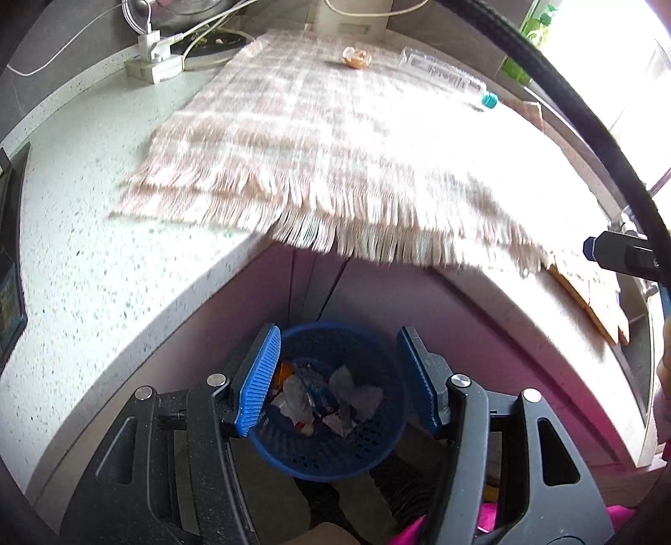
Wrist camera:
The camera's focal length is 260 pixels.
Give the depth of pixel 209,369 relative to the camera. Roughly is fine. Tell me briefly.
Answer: It's about 11 inches away.
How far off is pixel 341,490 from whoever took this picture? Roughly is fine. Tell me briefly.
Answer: Close to 24 inches.
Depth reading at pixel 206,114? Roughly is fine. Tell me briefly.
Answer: It's about 7 inches away.
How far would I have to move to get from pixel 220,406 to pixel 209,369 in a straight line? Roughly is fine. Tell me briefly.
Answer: Approximately 11 inches.
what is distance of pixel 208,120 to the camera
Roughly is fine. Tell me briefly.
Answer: About 7 inches from the camera.
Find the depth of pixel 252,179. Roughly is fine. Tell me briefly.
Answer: It's roughly 6 inches from the lens.
